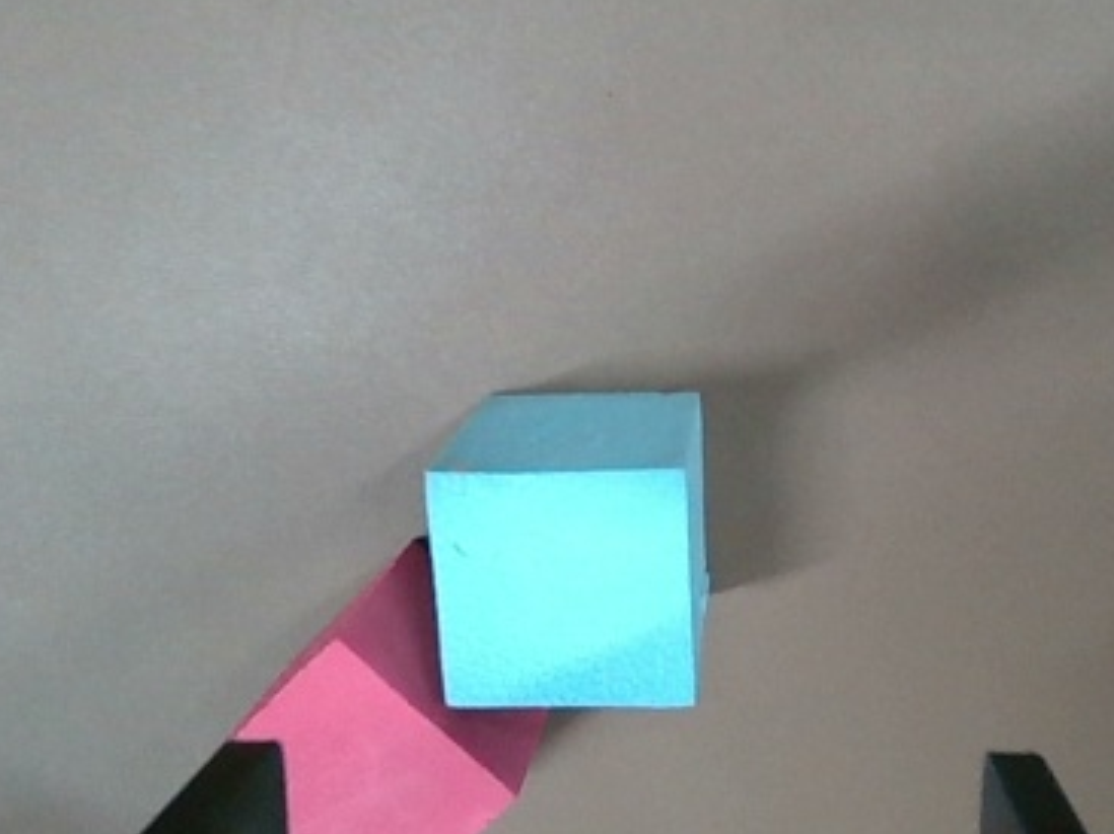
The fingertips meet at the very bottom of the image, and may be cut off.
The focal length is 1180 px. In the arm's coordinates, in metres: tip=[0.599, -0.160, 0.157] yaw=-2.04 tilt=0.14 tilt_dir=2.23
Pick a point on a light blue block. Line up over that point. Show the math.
Light blue block: at (573, 592)
Going straight down, the gripper lands at: (691, 546)
Error right in the picture ≈ -0.027 m
Error up in the picture ≈ -0.011 m
Picture right, in the arm's axes = (cos(yaw), sin(yaw)) = (cos(-2.04), sin(-2.04)) = (-0.452, -0.892)
Picture up, in the arm's axes = (-sin(yaw), cos(yaw)) = (0.892, -0.452)
Move = error right × picture right + error up × picture up = -0.027 × (-0.452, -0.892) + (-0.011) × (0.892, -0.452) = (0.002, 0.029) m
New position = tip + move = (0.599, -0.160) + (0.002, 0.029) = (0.601, -0.131) m
Distance to move = √(0.002² + 0.029²) = 0.029 m
Already lined up (within 0.02 m)? 0.029 ≥ 0.02, so no
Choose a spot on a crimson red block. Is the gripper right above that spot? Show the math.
Crimson red block: at (381, 780)
Going straight down, the gripper lands at: (691, 546)
Error right in the picture ≈ -0.077 m
Error up in the picture ≈ -0.063 m
Picture right, in the arm's axes = (cos(yaw), sin(yaw)) = (cos(-2.04), sin(-2.04)) = (-0.452, -0.892)
Picture up, in the arm's axes = (-sin(yaw), cos(yaw)) = (0.892, -0.452)
Move = error right × picture right + error up × picture up = -0.077 × (-0.452, -0.892) + (-0.063) × (0.892, -0.452) = (-0.021, 0.097) m
New position = tip + move = (0.599, -0.160) + (-0.021, 0.097) = (0.578, -0.063) m
Distance to move = √((-0.021)² + 0.097²) = 0.099 m
Lined up (within 0.02 m)? 0.099 ≥ 0.02, so no
